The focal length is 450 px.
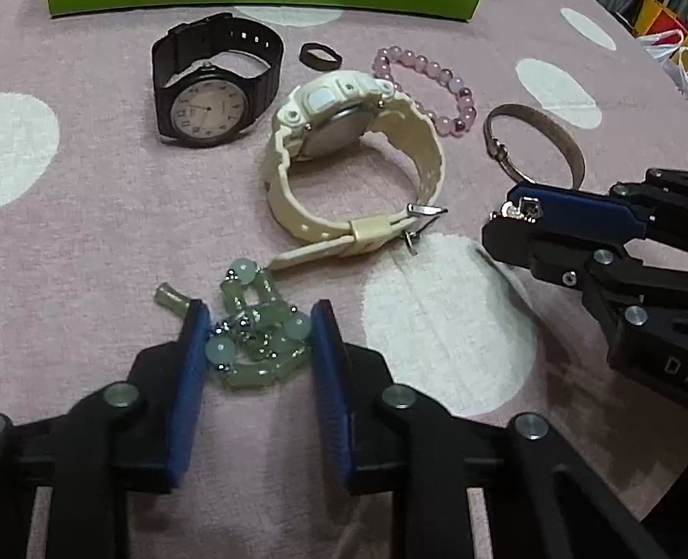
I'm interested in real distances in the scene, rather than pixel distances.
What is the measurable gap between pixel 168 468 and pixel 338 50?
8.22 inches

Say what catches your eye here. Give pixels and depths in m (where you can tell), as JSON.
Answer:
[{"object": "black watch", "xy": [211, 84], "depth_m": 0.136}, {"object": "pale green bead bracelet", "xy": [258, 340]}, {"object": "cream watch", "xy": [351, 152], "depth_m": 0.176}, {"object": "small dark ring", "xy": [318, 56]}]

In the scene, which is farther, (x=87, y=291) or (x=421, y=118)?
(x=421, y=118)

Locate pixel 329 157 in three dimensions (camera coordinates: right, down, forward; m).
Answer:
(-0.005, -0.048, 0.172)

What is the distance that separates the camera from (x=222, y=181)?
15.3 cm

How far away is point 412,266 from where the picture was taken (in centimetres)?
16.0

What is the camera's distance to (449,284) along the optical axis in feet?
0.526

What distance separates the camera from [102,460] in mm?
61

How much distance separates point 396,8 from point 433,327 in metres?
0.205

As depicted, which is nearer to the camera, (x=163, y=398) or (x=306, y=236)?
(x=163, y=398)

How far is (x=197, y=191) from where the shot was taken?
0.148 m

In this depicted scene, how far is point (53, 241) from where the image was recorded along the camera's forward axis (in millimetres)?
124

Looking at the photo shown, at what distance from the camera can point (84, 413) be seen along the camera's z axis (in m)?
0.070

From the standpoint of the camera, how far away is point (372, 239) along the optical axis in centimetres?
13.7

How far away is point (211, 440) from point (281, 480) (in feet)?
0.074

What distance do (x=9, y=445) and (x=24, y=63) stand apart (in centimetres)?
18.6

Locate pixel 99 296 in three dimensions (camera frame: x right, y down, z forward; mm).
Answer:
(-74, 7, 122)

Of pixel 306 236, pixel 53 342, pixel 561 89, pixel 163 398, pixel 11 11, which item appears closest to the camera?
pixel 163 398
